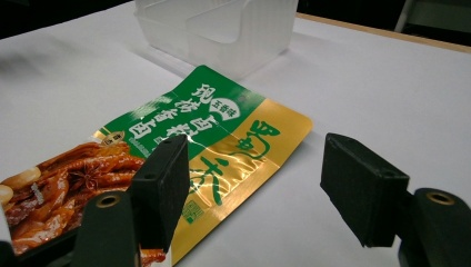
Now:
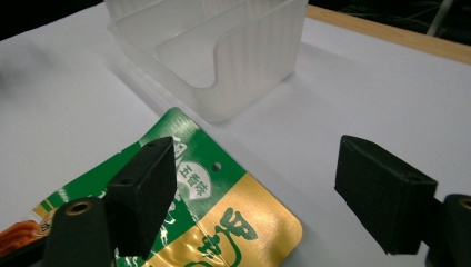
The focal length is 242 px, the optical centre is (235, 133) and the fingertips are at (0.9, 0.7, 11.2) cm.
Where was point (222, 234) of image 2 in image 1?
[253, 136]
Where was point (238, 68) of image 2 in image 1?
[254, 32]
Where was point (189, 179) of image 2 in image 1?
[220, 109]
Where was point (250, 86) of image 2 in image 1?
[260, 50]
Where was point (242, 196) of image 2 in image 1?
[265, 111]
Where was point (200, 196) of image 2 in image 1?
[231, 117]
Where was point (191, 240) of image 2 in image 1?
[229, 142]
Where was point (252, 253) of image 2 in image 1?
[277, 142]
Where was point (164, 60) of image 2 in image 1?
[192, 29]
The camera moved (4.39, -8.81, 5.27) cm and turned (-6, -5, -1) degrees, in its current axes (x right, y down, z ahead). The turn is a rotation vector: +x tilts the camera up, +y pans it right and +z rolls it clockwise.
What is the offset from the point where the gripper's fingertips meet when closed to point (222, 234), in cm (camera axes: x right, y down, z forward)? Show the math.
Match in image 1: (253, 136)
Lens distortion: small
Without the rotation = (253, 136) rotated by (6, 5, 1) degrees = (275, 111)
Parallax in y = 111 - 234 = -123 px
Pixels from centre = 111 - 133 = -22 px
Depth = (focal length · move down - pixels from centre · move ahead) / parallax = (242 · (-8.81) - (-22) · 5.27) / (-123) = (-2132.02 - (-115.94)) / (-123) = -2016.08 / (-123) = 16.4 cm
Right of the camera = (x - centre x) · depth / focal length = (222 - 235) · 16.4 / 242 = -0.9 cm
Down from the camera = (y - centre y) · depth / focal length = (234 - 133) · 16.4 / 242 = 6.8 cm
Offset = (right, down, depth) - fingertips = (-0.9, 6.8, 16.4) - (0.9, 0.7, 11.2) = (-1.8, 6.1, 5.2) cm
Between the fingers? no
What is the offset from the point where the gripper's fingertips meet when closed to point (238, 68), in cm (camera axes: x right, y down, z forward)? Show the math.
Match in image 1: (254, 32)
Lens distortion: small
Without the rotation = (254, 32) rotated by (6, 5, 1) degrees = (279, 0)
Parallax in y = 0 - 68 = -68 px
Pixels from centre = 0 - 133 = -133 px
Depth = (focal length · move down - pixels from centre · move ahead) / parallax = (242 · (-8.81) - (-133) · 5.27) / (-68) = (-2132.02 - (-700.91)) / (-68) = -1431.11 / (-68) = 21.0 cm
Right of the camera = (x - centre x) · depth / focal length = (238 - 235) · 21.0 / 242 = 0.3 cm
Down from the camera = (y - centre y) · depth / focal length = (68 - 133) · 21.0 / 242 = -5.6 cm
Offset = (right, down, depth) - fingertips = (0.3, -5.6, 21.0) - (0.9, 0.7, 11.2) = (-0.6, -6.3, 9.8) cm
Between the fingers? no
